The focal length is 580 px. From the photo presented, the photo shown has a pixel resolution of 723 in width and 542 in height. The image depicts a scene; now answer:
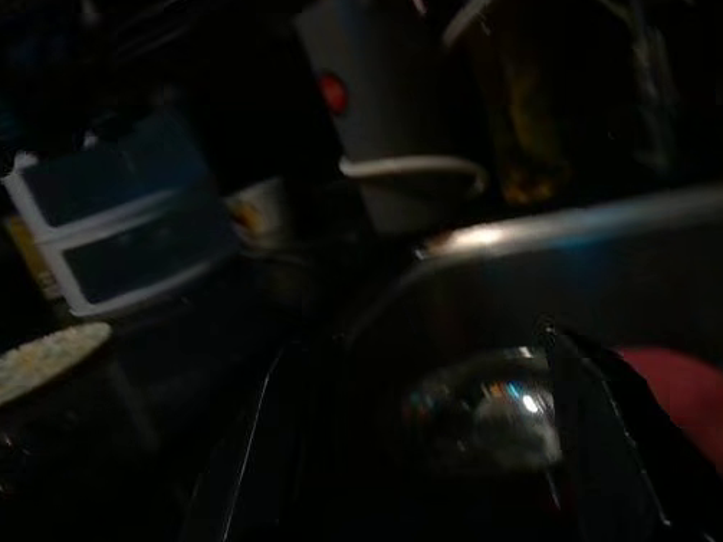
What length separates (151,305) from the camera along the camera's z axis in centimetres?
69.2

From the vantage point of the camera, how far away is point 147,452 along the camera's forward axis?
0.337 meters

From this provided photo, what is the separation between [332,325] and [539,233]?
0.209 metres

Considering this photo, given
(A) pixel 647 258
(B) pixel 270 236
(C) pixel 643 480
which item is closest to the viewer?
(C) pixel 643 480

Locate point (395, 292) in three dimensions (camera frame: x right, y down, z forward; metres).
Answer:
(0.032, 0.020, 0.563)

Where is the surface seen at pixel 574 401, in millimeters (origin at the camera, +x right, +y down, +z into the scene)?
(34, 21, 92)

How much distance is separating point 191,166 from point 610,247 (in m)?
0.497

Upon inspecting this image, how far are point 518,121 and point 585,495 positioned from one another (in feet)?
1.652

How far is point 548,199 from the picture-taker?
56.2 centimetres

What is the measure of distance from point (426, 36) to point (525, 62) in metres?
0.100

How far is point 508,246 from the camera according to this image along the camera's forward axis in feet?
1.798

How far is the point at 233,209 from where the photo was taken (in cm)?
74.3

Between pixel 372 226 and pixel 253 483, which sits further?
pixel 372 226

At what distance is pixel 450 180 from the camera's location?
22.96 inches

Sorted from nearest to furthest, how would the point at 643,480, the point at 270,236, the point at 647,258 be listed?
the point at 643,480, the point at 647,258, the point at 270,236

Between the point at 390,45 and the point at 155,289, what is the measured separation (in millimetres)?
383

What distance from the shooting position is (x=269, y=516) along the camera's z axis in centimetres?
6.6

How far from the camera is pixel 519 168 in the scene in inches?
22.03

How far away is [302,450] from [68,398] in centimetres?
47.0

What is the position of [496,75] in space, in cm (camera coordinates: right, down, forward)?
(12.4, -18.1, 53.0)

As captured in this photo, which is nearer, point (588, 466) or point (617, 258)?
point (588, 466)

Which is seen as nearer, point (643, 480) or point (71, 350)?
point (643, 480)

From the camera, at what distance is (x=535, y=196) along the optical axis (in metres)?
0.568
